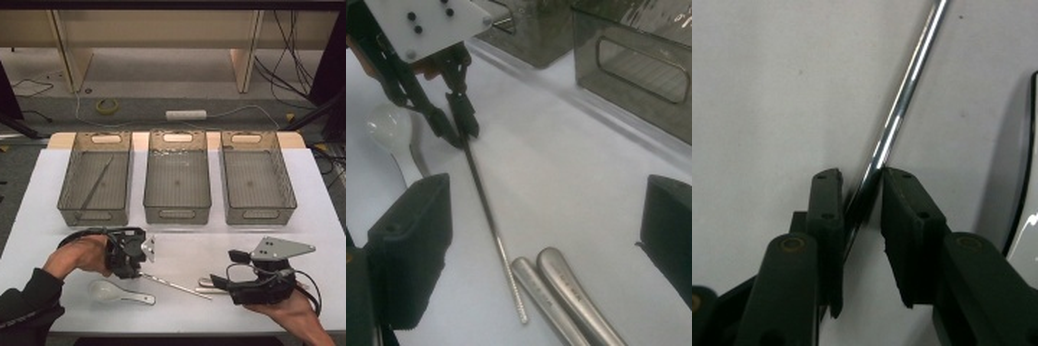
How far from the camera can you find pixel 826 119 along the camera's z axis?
0.344 ft

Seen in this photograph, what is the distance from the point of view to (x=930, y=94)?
0.347ft

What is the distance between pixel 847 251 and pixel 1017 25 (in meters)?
0.09

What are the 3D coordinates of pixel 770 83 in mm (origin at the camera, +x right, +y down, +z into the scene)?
(-32, -30, 103)

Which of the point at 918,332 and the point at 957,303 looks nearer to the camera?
the point at 957,303

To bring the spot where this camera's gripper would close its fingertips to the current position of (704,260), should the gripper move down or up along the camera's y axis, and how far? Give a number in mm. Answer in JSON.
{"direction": "down", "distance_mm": 24}

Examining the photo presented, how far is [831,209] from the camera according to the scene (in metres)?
0.07

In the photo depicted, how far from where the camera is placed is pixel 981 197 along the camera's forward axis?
0.361ft

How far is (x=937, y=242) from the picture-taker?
0.07m

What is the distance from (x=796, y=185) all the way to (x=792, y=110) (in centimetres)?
2.6

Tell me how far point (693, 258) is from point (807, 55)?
82 millimetres

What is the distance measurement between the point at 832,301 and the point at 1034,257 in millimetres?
67

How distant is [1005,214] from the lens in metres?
0.11

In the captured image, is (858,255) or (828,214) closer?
(828,214)

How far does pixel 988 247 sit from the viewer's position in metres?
0.07

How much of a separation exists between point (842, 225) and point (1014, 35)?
0.278 ft

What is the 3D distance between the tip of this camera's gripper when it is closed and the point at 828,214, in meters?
0.04

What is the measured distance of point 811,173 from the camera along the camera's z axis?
107mm

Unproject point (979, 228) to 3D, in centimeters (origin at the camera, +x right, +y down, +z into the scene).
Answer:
(3.9, 1.9, 11.1)

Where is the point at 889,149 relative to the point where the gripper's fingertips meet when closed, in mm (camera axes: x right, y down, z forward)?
(9, -15, -7)

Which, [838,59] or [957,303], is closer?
[957,303]

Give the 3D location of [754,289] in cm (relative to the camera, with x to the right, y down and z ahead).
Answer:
(-2.0, 2.1, 5.4)

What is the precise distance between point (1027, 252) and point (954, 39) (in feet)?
0.23

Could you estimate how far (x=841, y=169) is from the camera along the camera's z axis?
10.7cm

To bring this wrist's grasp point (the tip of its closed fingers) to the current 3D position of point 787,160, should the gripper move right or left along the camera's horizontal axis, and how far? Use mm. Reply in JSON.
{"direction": "left", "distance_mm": 25}
